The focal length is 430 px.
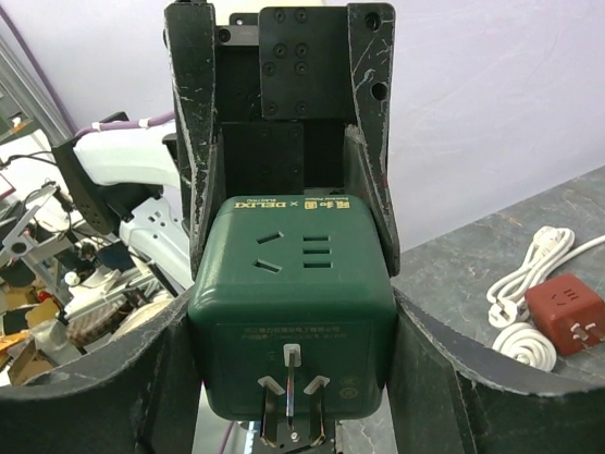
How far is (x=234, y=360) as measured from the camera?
3.28 inches

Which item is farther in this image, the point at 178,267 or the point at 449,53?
the point at 449,53

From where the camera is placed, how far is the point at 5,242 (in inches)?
26.16

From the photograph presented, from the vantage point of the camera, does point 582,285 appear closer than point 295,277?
No

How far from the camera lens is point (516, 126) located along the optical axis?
742 millimetres

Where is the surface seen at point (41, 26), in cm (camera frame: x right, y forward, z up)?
(-42.3, 68.7, 32.5)

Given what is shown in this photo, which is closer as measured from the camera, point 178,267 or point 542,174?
point 178,267

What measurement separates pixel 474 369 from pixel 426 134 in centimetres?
73.0

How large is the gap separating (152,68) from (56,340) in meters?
2.75

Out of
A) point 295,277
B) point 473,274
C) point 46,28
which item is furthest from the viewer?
point 46,28

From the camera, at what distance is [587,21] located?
0.67m

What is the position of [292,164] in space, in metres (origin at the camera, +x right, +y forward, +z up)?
(-0.005, 0.191, 0.028)

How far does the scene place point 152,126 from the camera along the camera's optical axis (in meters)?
0.41

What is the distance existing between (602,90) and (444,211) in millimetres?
323

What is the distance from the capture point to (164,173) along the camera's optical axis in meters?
0.40

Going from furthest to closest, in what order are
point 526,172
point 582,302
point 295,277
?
point 526,172 > point 582,302 > point 295,277

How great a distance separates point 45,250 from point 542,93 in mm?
919

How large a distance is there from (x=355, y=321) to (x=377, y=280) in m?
0.01

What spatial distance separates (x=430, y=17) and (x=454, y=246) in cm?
36.7

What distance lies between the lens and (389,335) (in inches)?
4.41

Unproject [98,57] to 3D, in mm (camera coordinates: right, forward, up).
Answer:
(-339, 705, 282)

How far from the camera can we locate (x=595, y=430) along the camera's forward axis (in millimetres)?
30

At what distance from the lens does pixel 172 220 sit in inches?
20.83
